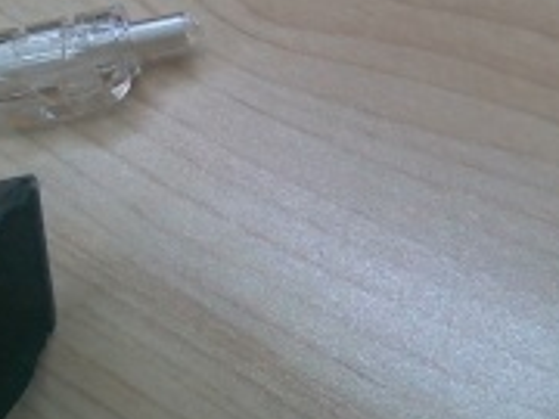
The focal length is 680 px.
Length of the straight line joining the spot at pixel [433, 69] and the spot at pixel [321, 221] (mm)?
34 millimetres.

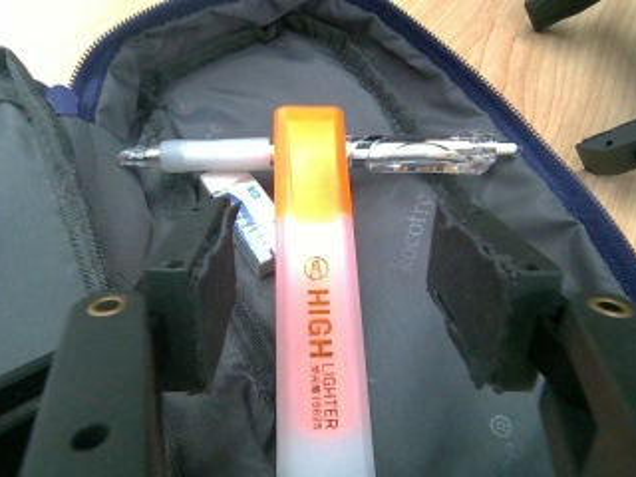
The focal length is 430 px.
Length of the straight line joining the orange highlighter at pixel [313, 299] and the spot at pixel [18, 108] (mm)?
114 millimetres.

